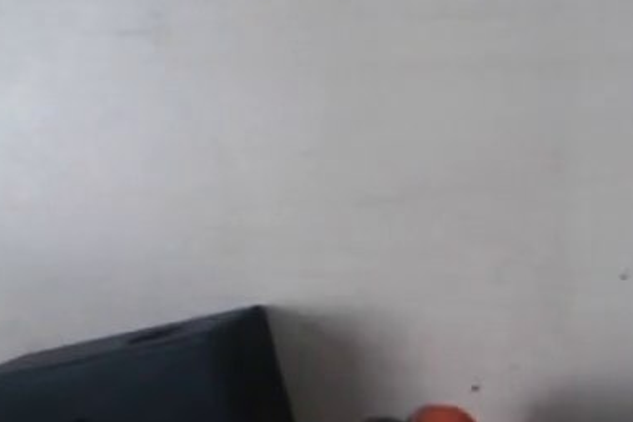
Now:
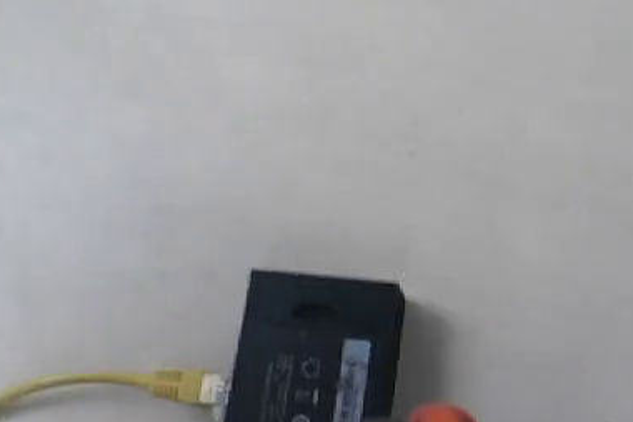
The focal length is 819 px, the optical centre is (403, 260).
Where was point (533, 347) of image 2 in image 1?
[476, 179]
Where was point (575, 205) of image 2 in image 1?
out of view
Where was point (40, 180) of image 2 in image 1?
out of view
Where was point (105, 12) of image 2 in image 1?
out of view
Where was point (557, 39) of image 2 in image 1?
out of view
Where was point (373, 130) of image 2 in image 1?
out of view
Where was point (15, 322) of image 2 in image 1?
out of view
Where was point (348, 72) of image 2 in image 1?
out of view
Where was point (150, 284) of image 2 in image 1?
out of view
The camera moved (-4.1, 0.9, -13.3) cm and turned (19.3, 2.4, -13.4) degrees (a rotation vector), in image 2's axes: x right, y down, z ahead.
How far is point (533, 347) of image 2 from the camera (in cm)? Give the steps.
In image 1: (476, 179)
Lens distortion: small
Without the rotation = (476, 179) rotated by (-19.3, -2.4, 13.4) degrees = (427, 472)
Shift in y = 472 − 347 = 125 px
Pixels from centre = 472 − 260 = 212 px
Depth = (focal length × move down − pixels from centre × move ahead) ÷ shift = (819 × 0.9 − 212 × (-13.3)) ÷ 125 = (737.1 − (-2819.6)) ÷ 125 = 3556.7 ÷ 125 = 28.5 cm
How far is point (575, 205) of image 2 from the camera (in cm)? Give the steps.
In image 1: out of view, so can't triangulate
Estimated depth ≈ 29.1 cm
